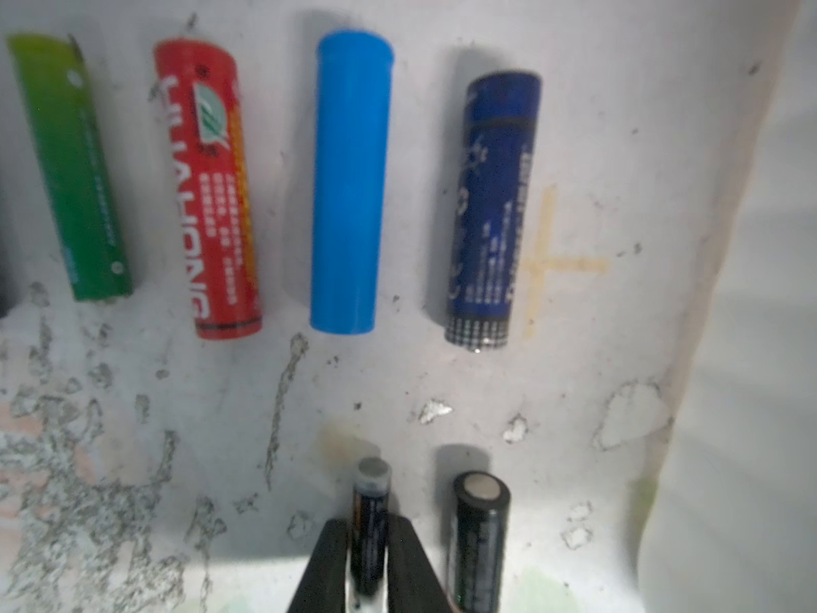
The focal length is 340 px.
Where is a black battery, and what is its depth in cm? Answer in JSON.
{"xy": [479, 530], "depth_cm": 8.3}
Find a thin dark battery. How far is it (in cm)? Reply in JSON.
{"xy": [369, 498], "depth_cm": 8.4}
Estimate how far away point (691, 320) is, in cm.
8.3
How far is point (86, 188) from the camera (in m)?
0.06
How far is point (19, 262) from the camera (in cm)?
7.3
